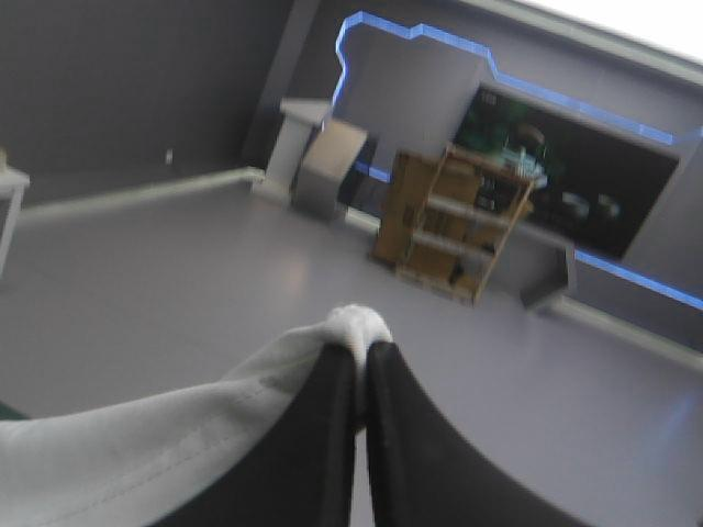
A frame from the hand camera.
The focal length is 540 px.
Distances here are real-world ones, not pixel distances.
the spot at <294, 148>–the spot at <100, 18> distance: 269 cm
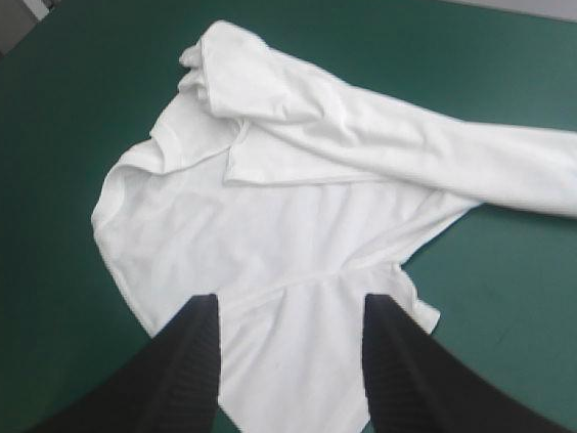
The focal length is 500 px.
the spot at <520, 45>–the spot at <146, 302> distance: 51 cm
